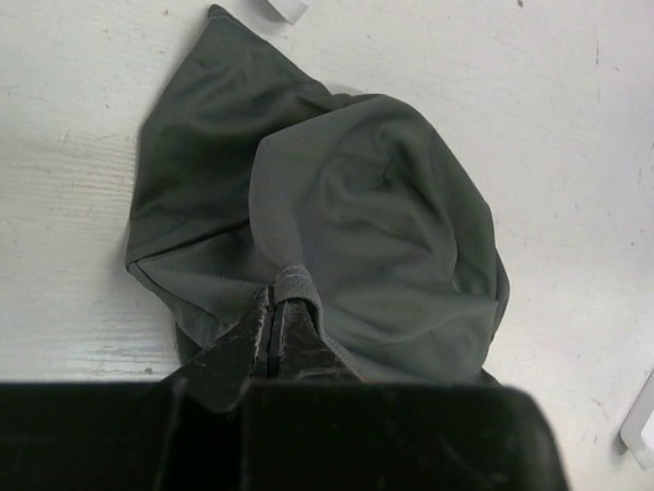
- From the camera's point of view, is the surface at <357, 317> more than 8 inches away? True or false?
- True
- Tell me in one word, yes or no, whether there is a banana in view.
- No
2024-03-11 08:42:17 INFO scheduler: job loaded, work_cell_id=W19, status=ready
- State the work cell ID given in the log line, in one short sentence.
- The work cell ID is W19.
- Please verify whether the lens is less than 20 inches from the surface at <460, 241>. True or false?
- True
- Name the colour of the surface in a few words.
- Off-white
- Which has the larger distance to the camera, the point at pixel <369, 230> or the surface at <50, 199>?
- The point at pixel <369, 230>
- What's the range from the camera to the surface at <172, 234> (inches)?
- 9.8 inches
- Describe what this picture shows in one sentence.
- A dark gripper pinches a crumpled piece of grey-green fabric lying on a scuffed white surface.
